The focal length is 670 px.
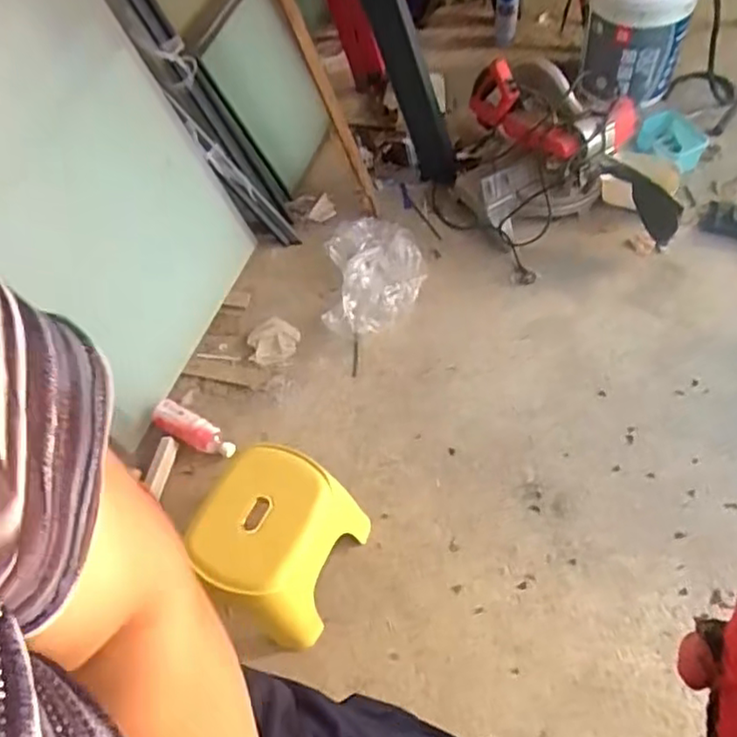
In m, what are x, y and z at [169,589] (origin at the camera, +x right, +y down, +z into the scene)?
(-0.090, 0.100, 0.302)

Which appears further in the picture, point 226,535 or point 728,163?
point 728,163

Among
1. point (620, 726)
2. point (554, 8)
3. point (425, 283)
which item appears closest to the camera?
point (620, 726)

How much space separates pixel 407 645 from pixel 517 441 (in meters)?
0.47

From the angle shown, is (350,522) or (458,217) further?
(458,217)

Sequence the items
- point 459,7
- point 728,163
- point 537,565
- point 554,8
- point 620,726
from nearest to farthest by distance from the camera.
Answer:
point 620,726 < point 537,565 < point 728,163 < point 554,8 < point 459,7

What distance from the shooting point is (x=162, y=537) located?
0.31 meters

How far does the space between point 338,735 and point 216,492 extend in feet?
2.28

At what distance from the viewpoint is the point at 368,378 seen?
152.0 cm

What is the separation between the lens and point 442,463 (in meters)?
1.42

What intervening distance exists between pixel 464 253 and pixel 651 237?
0.45 meters

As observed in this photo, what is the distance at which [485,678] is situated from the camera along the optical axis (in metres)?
1.19

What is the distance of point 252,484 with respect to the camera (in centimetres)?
118.2

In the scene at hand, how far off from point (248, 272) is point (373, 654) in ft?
3.28

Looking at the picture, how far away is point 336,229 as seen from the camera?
177.0cm

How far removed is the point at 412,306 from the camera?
5.235 feet

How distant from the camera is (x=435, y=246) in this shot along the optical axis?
5.587 feet

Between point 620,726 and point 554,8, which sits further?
point 554,8

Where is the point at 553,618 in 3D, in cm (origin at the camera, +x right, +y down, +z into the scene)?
(34.1, 46.2, 123.5)

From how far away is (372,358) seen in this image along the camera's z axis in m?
1.54

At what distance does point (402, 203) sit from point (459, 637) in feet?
3.59

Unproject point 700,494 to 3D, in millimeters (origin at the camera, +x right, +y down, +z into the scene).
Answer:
(663, 252, 1335)

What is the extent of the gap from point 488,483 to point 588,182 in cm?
80.5
